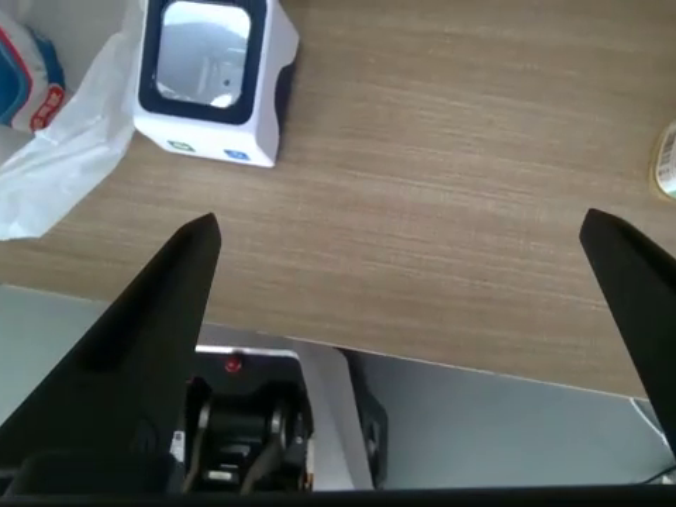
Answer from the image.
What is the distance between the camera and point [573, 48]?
approximately 0.347 m
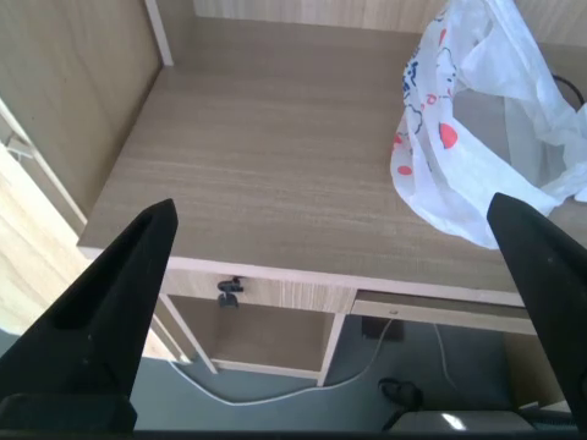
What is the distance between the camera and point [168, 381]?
approximately 1.030 m
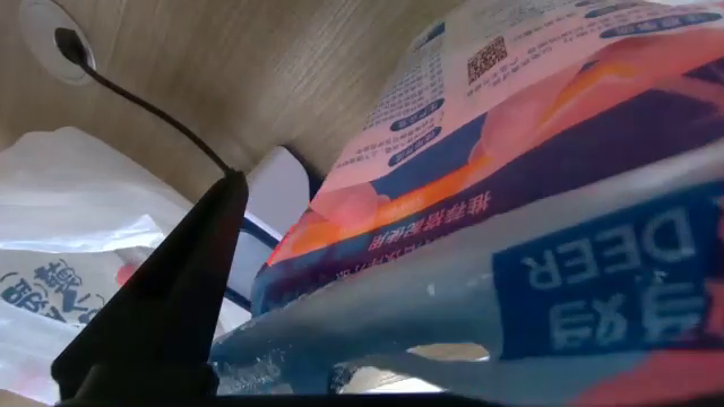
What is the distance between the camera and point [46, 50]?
approximately 0.287 m
